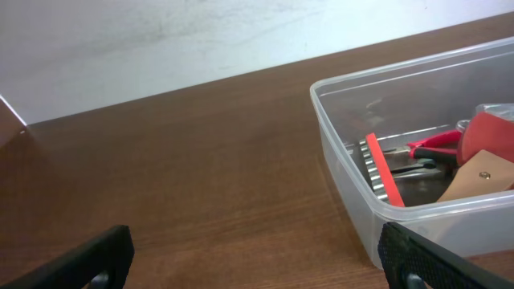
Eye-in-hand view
How far should I advance the hand so its fingertips are level with the container seen at 413,95, in cm? Tell me briefly.
Answer: The container seen at 413,95: 23.0 cm.
How far should you strafe to line up with the container seen at 413,95, in cm? Tell me briefly.
Answer: Roughly 18.4 cm to the right for the container seen at 413,95.
